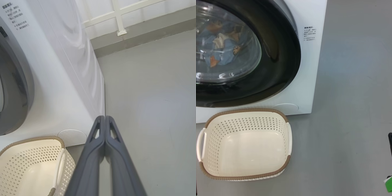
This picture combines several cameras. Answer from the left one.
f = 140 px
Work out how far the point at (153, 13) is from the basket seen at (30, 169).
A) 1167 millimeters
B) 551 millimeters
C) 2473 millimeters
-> A
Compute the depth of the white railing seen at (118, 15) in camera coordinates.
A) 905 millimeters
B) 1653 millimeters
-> A
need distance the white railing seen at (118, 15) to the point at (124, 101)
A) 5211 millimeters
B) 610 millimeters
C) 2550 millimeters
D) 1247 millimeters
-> B
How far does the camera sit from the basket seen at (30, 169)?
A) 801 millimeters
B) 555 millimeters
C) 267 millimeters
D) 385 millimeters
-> B
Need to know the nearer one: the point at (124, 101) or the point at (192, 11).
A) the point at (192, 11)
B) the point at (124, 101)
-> B
